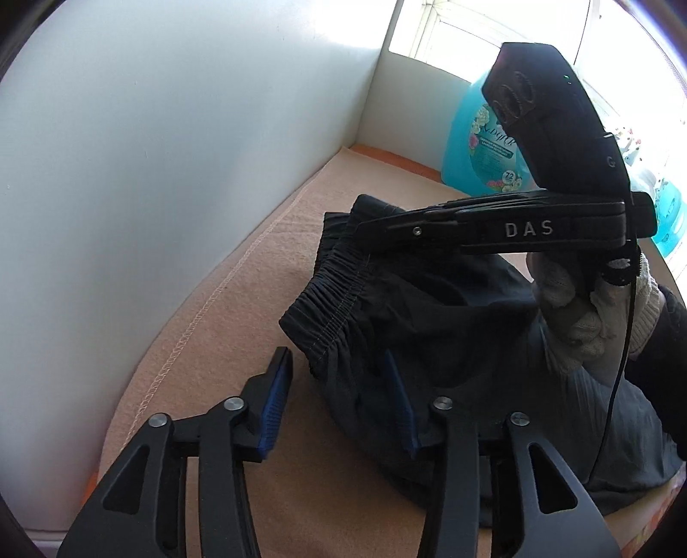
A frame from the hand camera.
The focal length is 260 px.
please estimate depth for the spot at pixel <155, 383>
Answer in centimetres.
Approximately 10 centimetres.
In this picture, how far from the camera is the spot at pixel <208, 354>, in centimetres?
The depth is 12 centimetres.
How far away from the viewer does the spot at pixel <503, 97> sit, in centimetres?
Roughly 9 centimetres from the viewpoint.
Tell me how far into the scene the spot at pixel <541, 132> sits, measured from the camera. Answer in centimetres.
Close to 7 centimetres.
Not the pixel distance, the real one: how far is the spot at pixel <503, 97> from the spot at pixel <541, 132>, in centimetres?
I get 3 centimetres.
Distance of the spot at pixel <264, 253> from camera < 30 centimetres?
Yes
